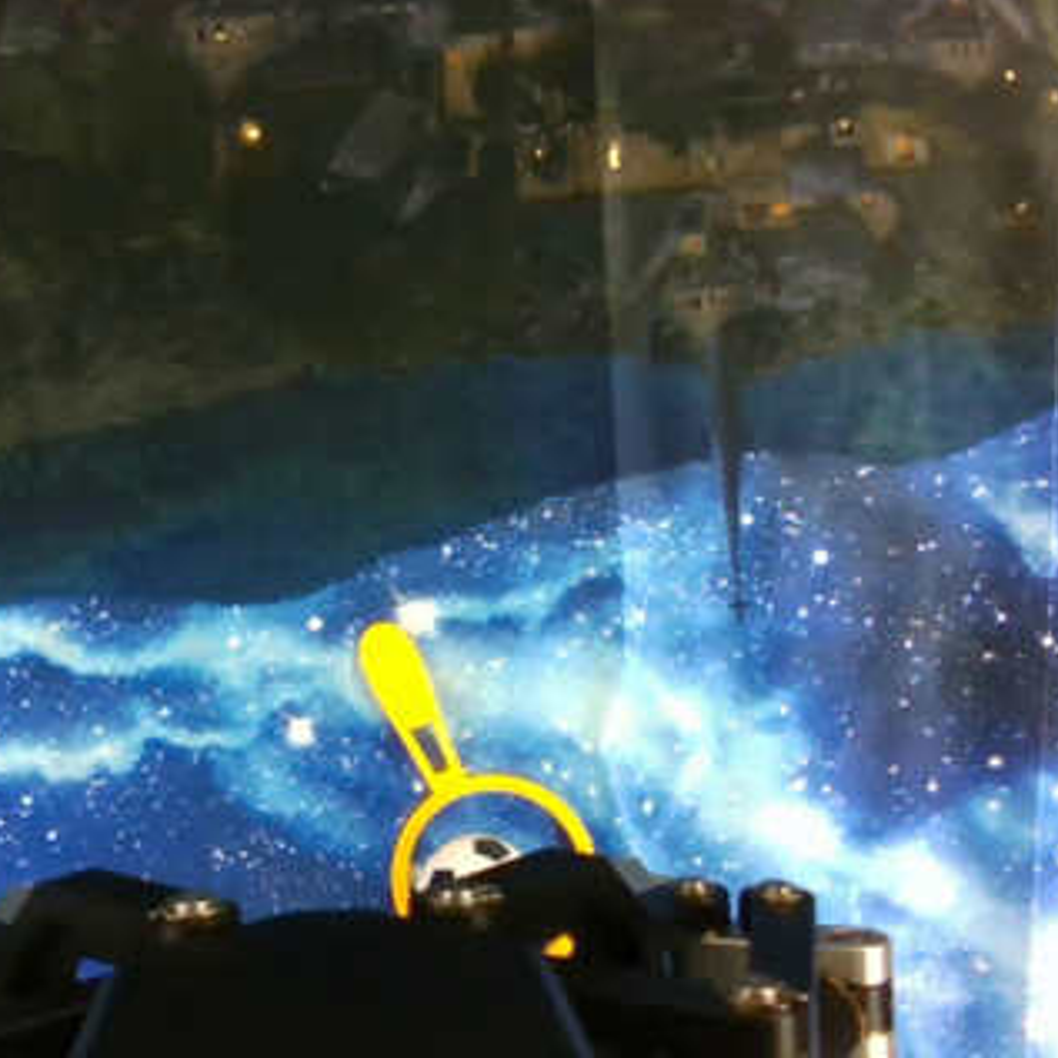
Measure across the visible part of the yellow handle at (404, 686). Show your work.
True size: about 5.3 cm
Edges: (373, 625), (454, 786)
Size in pixels = sqrt((454 - 373)^2 + (786 - 625)^2) = 180 px
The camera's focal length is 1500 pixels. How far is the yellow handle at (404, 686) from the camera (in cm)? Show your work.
Distance = focal length * true size / size in pixels = 1500 * 5.3 / 180 = 44.2 cm
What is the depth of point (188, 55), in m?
0.444
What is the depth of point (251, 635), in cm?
44.3
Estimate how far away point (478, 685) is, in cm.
44.3
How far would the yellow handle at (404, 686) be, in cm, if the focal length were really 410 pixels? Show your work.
Distance = focal length * true size / size in pixels = 410 * 5.3 / 180 = 12.1 cm
